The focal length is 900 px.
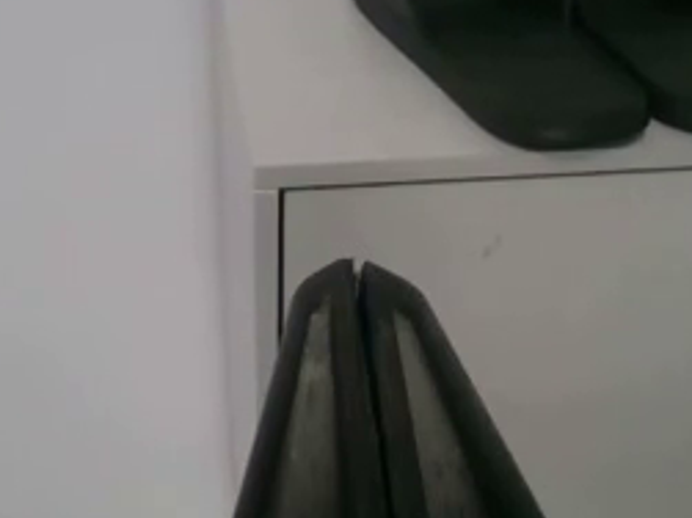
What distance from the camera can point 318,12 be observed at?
1.350ft

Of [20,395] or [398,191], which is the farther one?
[20,395]

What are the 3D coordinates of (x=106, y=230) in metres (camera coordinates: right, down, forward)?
(-0.163, -0.019, 0.597)

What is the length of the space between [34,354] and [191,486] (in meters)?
0.190

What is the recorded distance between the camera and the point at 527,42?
36.4cm

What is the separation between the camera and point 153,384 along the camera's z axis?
0.676m

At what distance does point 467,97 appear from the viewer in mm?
333

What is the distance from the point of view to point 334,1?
425mm

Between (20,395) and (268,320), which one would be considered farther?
(20,395)

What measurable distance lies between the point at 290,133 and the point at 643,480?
0.843 ft

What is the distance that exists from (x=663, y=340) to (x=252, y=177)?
0.195 metres

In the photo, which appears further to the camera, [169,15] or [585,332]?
[169,15]

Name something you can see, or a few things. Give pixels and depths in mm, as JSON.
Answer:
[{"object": "closed cabinet doors", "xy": [563, 348], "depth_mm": 375}, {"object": "black slippers", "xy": [577, 15], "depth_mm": 396}]

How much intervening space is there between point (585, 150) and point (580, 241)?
37 millimetres

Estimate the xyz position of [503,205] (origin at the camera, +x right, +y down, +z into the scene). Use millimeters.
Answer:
(54, -18, 326)

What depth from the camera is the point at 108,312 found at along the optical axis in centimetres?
63.3

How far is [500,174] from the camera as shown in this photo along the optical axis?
319 millimetres

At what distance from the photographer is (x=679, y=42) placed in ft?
1.216
